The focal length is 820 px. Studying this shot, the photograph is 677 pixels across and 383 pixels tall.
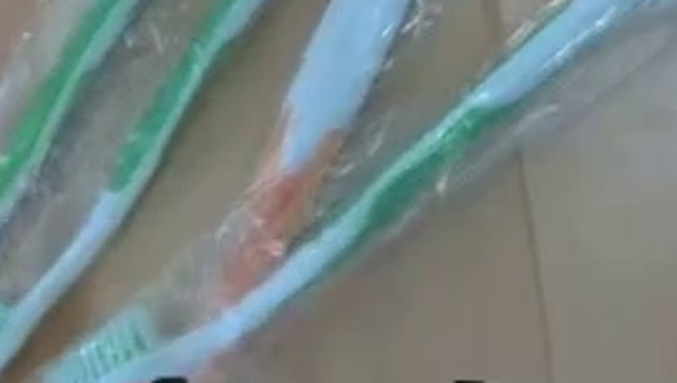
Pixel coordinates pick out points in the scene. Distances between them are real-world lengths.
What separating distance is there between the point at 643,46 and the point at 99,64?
10.4cm

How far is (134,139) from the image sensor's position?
0.166 meters

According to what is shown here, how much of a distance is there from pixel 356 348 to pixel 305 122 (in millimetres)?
45

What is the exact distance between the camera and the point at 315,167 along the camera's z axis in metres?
0.158

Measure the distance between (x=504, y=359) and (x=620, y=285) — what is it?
2.4 centimetres

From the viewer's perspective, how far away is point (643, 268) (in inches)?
6.01

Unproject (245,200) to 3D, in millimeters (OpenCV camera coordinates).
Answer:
(-19, 2, 163)

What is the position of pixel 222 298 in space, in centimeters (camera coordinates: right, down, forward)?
(-2.3, 2.1, 15.7)

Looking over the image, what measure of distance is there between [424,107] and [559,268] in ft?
0.129

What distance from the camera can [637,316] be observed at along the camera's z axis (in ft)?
0.500

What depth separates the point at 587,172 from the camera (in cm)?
15.5

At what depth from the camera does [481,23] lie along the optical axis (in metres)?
0.160

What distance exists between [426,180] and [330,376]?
0.043 meters

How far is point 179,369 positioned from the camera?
0.508 ft

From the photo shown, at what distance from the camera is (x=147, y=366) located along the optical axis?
15.5cm

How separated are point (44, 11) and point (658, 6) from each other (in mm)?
122

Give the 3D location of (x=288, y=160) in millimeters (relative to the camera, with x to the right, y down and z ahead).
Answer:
(-10, -6, 158)

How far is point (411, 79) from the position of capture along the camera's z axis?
0.529ft
